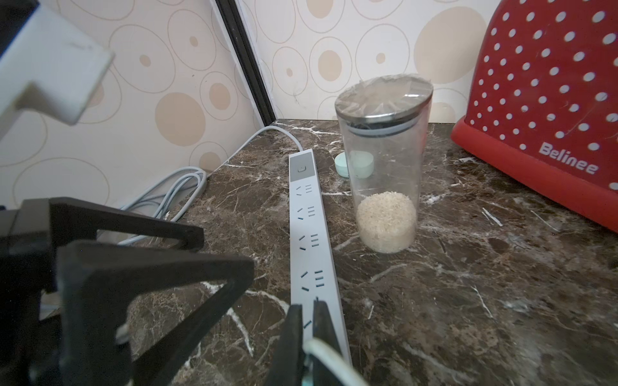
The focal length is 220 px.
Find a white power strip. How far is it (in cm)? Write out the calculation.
Pixel: (312, 266)
Opposite edges: (290, 263), (332, 256)
Apparent span = √((332 - 290)² + (263 - 256)²) = 43 px
Physical span ≈ 4.4 cm
Depth = focal length × physical span / apparent span = 220 × 4.4 / 43 = 22.5 cm
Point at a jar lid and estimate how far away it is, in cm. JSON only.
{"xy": [385, 99], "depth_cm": 15.0}
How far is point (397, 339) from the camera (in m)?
0.181
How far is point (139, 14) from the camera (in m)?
0.383
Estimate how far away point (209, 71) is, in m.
0.504
